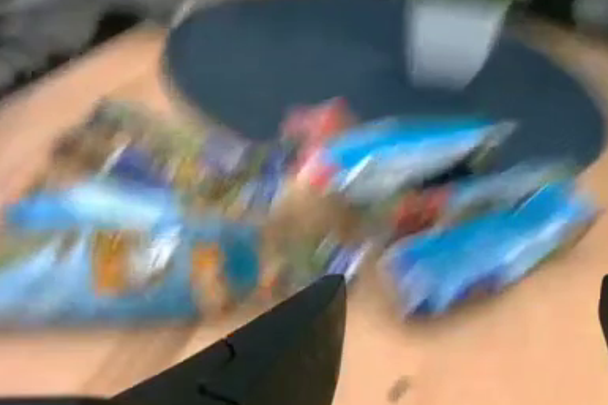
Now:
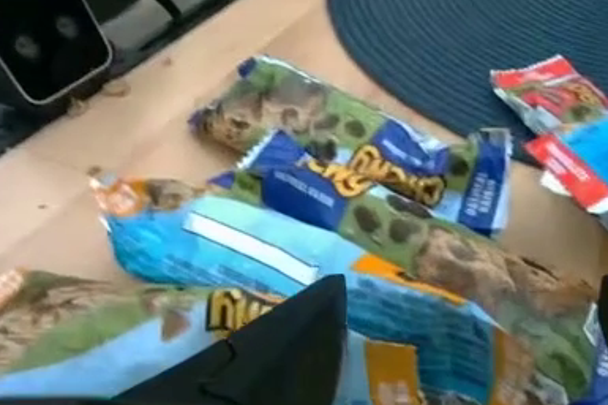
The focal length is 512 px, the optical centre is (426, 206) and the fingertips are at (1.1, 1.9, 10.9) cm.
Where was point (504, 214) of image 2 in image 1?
[280, 192]
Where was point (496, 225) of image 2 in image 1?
[275, 198]
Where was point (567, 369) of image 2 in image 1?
[314, 266]
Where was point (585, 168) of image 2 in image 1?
[335, 161]
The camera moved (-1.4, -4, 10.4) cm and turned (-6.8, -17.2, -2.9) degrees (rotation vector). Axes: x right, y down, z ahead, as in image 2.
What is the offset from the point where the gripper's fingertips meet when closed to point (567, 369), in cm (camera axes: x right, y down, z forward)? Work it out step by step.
Match in image 1: (314, 266)
Lens distortion: small
Corrected for the turn = (314, 266) rotated by (6.8, 17.2, 2.9) degrees = (469, 202)
Disparity in y = 202 - 369 = -167 px
Pixels from centre = 202 - 206 = -4 px
Depth = (focal length * move down - pixels from centre * move ahead) / disparity = (512 * (-4) - (-4) * 10.4) / (-167) = (-2048 - (-41.6)) / (-167) = -2006.4 / (-167) = 12.0 cm
Right of the camera = (x - centre x) * depth / focal length = (567 - 426) * 12.0 / 512 = 3.3 cm
Down from the camera = (y - centre y) * depth / focal length = (369 - 206) * 12.0 / 512 = 3.8 cm
Offset = (right, down, depth) - fingertips = (3.3, 3.8, 12.0) - (1.1, 1.9, 10.9) = (2.2, 1.9, 1.1) cm
Between the fingers? no
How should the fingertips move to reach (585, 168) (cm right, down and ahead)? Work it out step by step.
Match in image 1: (335, 161)
Lens distortion: small
Corrected for the turn = (335, 161) rotated by (6.8, 17.2, 2.9) degrees = (494, 98)
Disparity in x = 494 - 585 = -91 px
Pixels from centre = 494 - 426 = 68 px
Depth = (focal length * move right - pixels from centre * move ahead) / disparity = (512 * (-1.4) - 68 * 10.4) / (-91) = (-716.8 - 707.2) / (-91) = -1424 / (-91) = 15.6 cm
Right of the camera = (x - centre x) * depth / focal length = (585 - 426) * 15.6 / 512 = 4.8 cm
Down from the camera = (y - centre y) * depth / focal length = (168 - 206) * 15.6 / 512 = -1.2 cm
Offset = (right, down, depth) - fingertips = (4.8, -1.2, 15.6) - (1.1, 1.9, 10.9) = (3.7, -3.1, 4.7) cm
Between the fingers? no
